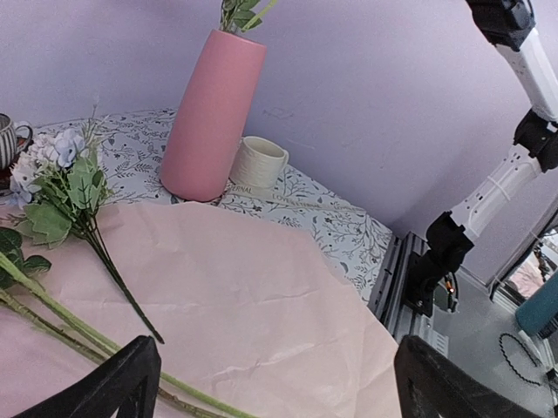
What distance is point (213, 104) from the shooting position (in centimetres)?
40.0

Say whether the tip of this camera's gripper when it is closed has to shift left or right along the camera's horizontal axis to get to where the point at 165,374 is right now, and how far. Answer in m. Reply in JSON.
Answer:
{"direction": "left", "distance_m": 0.104}

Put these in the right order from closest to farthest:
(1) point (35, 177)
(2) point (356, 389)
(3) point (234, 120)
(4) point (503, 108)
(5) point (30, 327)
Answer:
(5) point (30, 327) < (1) point (35, 177) < (2) point (356, 389) < (3) point (234, 120) < (4) point (503, 108)

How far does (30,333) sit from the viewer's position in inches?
7.85

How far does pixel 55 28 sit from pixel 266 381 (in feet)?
2.204

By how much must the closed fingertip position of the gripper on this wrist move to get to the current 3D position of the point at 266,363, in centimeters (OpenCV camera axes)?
(-1.1, 12.2, 20.1)

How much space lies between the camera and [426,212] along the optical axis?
0.708m

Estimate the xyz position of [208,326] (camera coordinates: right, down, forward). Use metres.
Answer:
(-0.075, 0.136, 0.308)

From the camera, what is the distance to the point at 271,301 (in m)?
0.372

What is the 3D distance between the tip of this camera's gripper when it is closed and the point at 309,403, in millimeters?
239

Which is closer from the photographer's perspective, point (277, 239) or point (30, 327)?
point (30, 327)

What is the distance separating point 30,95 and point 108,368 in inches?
24.57

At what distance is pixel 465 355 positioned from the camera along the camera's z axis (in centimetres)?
40.8

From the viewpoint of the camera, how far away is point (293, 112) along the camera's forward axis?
2.637 feet

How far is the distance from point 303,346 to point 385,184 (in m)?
0.532

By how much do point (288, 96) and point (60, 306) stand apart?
2.429 feet

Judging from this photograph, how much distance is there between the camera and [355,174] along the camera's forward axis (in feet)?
2.537

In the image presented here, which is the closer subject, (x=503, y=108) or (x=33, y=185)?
(x=33, y=185)

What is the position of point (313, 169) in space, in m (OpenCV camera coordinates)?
(0.105, -0.101, 0.828)

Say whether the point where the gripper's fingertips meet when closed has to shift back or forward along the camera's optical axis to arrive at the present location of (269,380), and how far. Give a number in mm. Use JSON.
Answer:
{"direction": "forward", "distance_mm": 185}

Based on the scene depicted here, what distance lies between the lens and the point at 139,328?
0.881ft

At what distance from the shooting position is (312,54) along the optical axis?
72.2cm

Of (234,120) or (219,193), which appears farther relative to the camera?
(219,193)

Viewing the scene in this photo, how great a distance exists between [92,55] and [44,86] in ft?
0.406

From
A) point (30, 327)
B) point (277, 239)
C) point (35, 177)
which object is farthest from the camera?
point (277, 239)

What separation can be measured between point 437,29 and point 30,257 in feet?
2.841

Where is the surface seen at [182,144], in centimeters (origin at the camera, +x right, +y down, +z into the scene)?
(-14.3, -9.4, 43.4)
